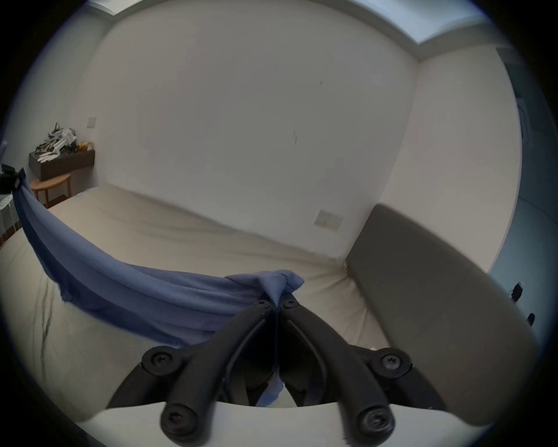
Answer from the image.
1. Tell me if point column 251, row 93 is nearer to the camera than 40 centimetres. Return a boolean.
False
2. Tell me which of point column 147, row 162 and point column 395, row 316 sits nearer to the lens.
Point column 395, row 316
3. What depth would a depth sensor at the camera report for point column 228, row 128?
About 79.8 centimetres
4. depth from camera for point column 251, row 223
About 102.4 centimetres
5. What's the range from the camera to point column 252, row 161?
About 88.0 centimetres
